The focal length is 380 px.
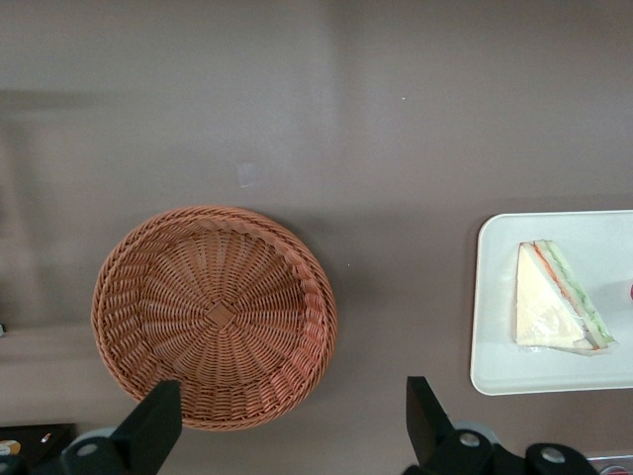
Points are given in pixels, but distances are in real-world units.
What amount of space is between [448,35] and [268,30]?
0.723ft

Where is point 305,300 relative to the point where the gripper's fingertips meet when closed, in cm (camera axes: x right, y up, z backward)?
(-0.7, -2.2, -34.1)

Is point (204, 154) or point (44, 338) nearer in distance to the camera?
point (204, 154)

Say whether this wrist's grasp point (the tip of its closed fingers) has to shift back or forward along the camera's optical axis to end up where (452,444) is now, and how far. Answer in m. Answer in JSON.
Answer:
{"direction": "back", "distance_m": 0.063}

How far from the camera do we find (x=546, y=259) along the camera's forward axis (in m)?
0.494

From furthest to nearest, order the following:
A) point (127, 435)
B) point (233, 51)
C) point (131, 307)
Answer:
point (131, 307) > point (233, 51) > point (127, 435)

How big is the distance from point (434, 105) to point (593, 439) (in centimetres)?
56.1

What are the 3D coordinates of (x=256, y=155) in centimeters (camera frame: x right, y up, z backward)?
(-8.0, 11.1, -48.7)

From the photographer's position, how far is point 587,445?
590mm

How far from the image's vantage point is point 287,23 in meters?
0.460

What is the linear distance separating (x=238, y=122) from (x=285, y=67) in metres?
0.087

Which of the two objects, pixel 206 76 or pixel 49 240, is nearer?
pixel 206 76

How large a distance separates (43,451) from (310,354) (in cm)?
37.3

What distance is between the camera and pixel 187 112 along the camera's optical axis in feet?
1.556

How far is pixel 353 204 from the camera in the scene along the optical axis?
0.504m

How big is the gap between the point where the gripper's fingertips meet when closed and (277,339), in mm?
367

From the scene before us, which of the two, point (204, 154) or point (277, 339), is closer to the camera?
point (204, 154)

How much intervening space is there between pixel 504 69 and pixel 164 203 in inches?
18.27

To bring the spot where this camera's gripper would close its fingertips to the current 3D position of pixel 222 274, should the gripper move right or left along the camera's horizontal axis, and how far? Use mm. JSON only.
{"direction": "left", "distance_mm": 115}

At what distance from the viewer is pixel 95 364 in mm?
533

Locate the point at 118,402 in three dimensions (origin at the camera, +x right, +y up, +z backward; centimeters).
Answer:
(-28.8, -22.7, -54.5)

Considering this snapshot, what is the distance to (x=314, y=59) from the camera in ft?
1.537

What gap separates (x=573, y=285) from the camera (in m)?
0.475

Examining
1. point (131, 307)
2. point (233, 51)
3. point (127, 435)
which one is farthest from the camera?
point (131, 307)

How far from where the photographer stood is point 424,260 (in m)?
0.522

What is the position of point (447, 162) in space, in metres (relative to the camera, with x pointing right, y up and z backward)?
(0.167, 0.105, -0.498)

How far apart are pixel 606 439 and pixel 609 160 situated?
0.424 m
